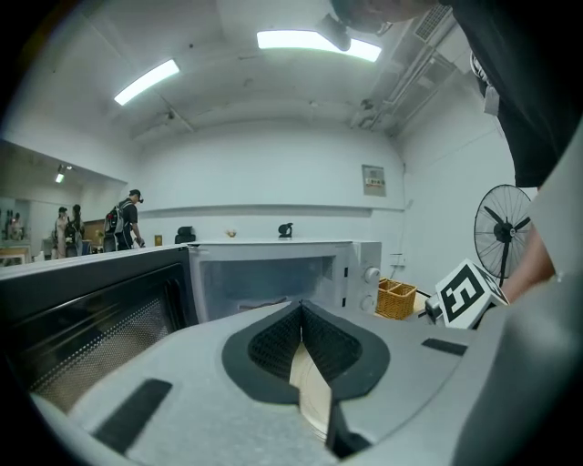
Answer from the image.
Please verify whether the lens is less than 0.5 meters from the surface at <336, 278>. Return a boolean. True
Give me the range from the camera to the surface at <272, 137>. 2.02 meters, roughly.
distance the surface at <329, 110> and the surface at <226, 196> Looks like 2.23 meters.
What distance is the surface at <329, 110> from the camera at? Estimated at 1.82 meters.
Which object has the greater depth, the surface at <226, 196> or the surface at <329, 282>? Farther: the surface at <226, 196>
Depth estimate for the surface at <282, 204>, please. Roughly 2.08 meters from the viewpoint.
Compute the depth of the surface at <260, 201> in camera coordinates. Its depth is about 2.06 meters.
